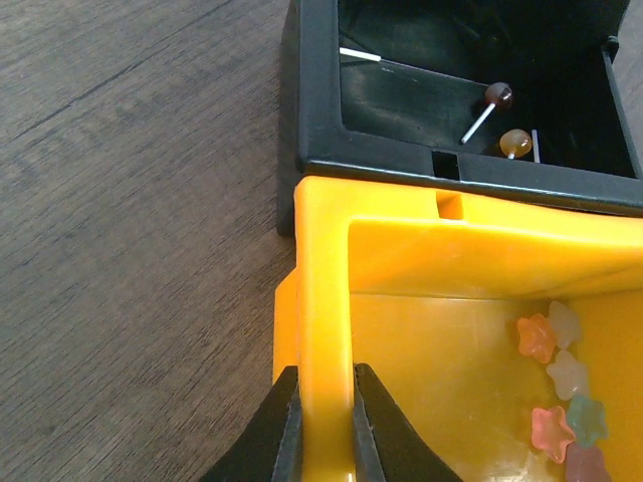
Operator: Is point (432, 127) more distant from the camera than 9.6 centimetres?
Robot: yep
Operator: What's the camera depth reading for point (526, 467)?
Robot: 15.9 centimetres
Operator: Tell me the distance from the camera to point (221, 147).
Robot: 16.2 centimetres
Operator: Which one is farther, camera-wise: point (620, 84) or point (50, 17)?
Robot: point (620, 84)
Operator: Which is farther out, point (513, 208) or point (131, 433)?
Robot: point (131, 433)
